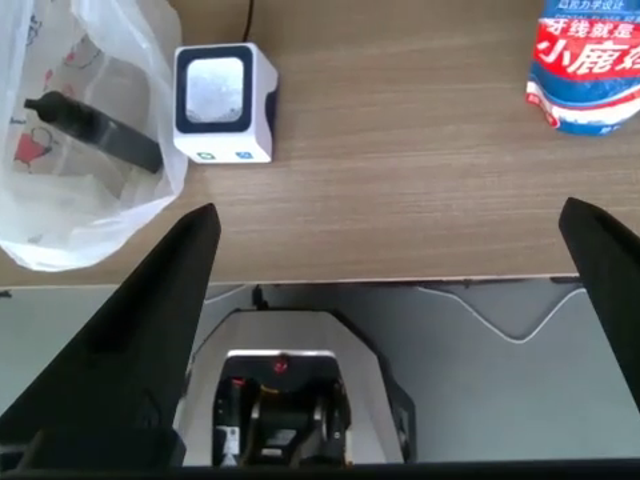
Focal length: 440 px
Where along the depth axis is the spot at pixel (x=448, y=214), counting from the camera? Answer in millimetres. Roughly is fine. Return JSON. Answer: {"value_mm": 448}
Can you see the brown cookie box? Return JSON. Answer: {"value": false}
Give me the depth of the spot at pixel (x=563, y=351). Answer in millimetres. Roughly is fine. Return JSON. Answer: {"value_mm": 1058}
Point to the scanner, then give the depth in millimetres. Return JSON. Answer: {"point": [223, 103], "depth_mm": 457}
